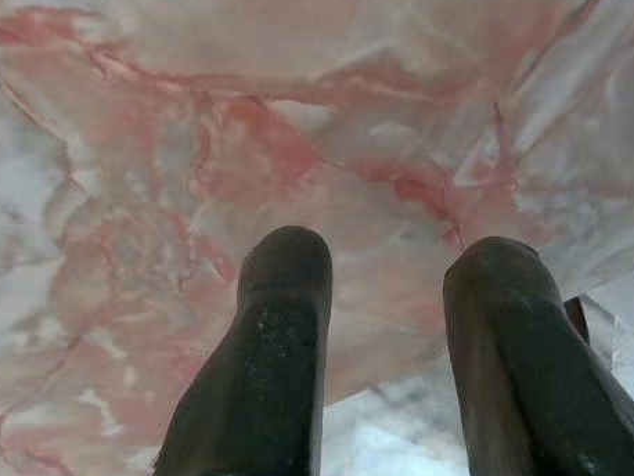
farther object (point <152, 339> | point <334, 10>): Point <152, 339>
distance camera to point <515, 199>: 37.0 cm
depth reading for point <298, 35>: 21.4 cm
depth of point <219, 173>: 25.3 cm
